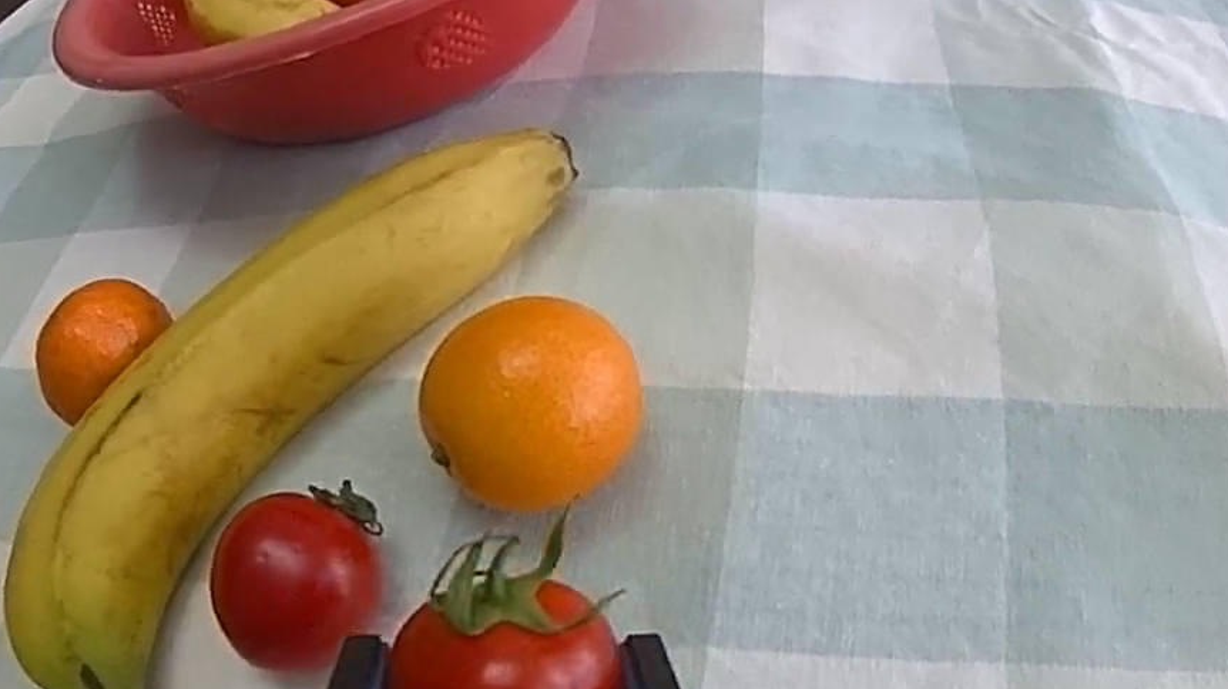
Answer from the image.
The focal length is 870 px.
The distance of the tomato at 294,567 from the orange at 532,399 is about 1.9 in.
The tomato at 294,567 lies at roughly 5.5 in from the camera.
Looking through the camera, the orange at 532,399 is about 5.5 in away.
